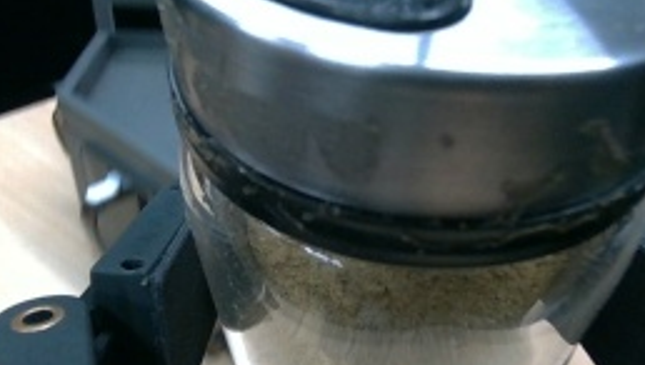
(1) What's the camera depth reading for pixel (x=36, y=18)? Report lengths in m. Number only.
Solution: 1.239
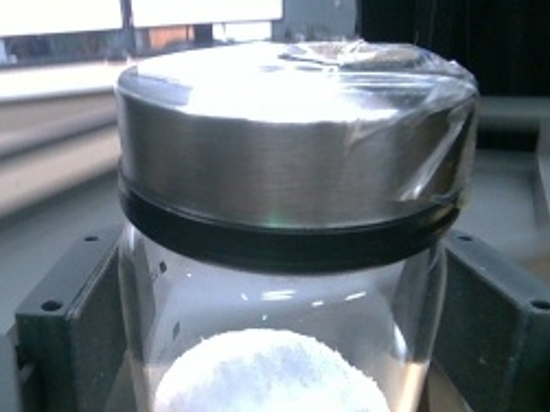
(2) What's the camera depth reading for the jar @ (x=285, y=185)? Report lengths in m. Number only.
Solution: 0.064
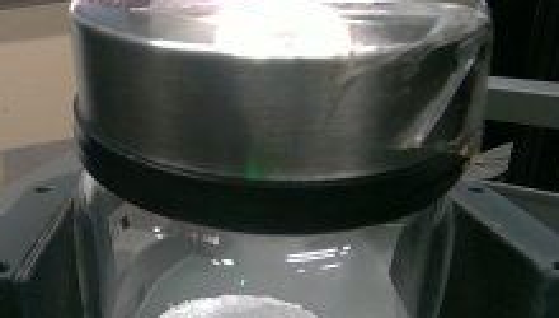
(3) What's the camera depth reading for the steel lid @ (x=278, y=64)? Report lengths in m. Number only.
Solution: 0.057
